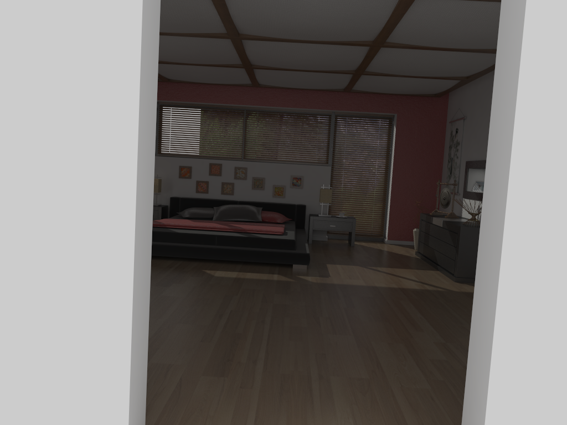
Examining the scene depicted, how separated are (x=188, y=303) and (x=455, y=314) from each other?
7.15 ft

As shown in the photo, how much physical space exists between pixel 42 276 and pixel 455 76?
18.5 feet

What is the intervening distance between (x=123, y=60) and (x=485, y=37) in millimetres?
3581

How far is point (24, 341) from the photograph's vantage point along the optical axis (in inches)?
65.2

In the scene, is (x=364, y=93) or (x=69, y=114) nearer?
(x=69, y=114)

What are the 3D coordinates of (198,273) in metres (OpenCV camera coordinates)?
(-0.87, 0.62, 5.02)

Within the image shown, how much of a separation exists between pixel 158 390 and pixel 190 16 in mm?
3081

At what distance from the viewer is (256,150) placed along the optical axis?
8112 millimetres

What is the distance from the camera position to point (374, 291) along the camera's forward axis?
465 centimetres

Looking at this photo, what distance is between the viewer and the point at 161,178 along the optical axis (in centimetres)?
779

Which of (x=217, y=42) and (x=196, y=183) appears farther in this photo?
(x=196, y=183)

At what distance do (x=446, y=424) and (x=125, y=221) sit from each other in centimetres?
167

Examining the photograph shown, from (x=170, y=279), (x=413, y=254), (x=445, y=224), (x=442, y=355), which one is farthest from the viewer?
(x=413, y=254)

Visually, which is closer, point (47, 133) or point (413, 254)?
point (47, 133)

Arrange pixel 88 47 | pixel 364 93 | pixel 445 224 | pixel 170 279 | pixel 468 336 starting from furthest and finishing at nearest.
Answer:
pixel 364 93 > pixel 445 224 > pixel 170 279 > pixel 468 336 > pixel 88 47

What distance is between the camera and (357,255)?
6.70 m

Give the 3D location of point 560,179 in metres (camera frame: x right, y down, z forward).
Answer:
(0.89, -0.11, 1.57)

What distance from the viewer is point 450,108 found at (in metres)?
7.67

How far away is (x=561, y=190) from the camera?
1576 mm

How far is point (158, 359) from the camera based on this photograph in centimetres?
275

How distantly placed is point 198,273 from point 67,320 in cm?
336

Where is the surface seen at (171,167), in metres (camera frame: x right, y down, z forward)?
(-1.80, -0.72, 7.90)

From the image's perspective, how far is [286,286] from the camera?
467 cm
